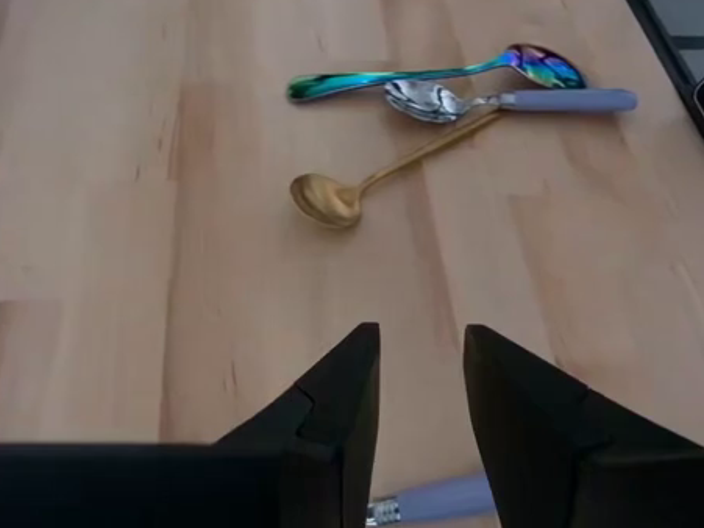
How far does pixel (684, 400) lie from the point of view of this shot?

Its depth is about 9.4 inches.

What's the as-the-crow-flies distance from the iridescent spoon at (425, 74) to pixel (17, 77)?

About 9.6 inches.

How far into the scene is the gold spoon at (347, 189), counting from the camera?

10.9 inches.

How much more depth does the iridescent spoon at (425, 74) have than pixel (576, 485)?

Looks like 10.3 inches.

